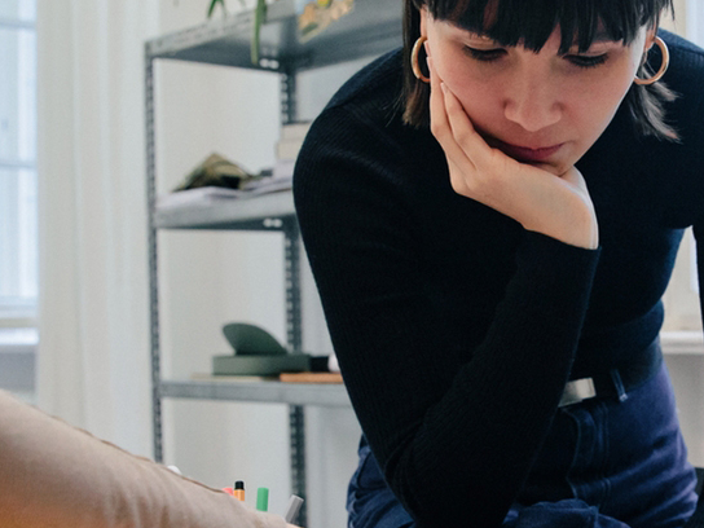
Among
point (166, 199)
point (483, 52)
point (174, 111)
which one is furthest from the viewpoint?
point (174, 111)

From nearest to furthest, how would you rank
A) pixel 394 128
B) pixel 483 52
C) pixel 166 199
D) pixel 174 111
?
pixel 483 52, pixel 394 128, pixel 166 199, pixel 174 111

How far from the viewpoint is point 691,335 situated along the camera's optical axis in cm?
223

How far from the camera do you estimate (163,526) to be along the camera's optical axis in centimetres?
63

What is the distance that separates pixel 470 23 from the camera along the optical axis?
1010mm

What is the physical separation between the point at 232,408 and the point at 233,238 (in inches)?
17.4

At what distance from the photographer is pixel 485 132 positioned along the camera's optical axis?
1.15m

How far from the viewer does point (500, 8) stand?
98 centimetres

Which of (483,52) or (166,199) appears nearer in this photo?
(483,52)

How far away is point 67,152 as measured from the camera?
11.5 feet

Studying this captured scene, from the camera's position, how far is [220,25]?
267 centimetres

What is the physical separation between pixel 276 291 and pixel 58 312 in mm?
683

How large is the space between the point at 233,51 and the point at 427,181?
1.75 m

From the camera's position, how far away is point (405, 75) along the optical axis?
48.2 inches

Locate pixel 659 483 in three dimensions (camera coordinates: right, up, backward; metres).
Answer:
(0.32, -0.23, -1.25)

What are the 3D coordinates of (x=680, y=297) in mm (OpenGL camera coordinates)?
(638, -62, -2343)

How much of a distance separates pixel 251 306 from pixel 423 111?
2.05m

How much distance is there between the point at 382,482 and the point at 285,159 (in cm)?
126

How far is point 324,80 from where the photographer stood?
119 inches

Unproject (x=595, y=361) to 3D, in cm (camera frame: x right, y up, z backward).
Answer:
(25, -10, -124)

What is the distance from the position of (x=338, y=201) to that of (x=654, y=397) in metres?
0.39

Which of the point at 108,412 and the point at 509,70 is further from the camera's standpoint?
the point at 108,412

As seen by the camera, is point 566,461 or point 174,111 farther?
point 174,111
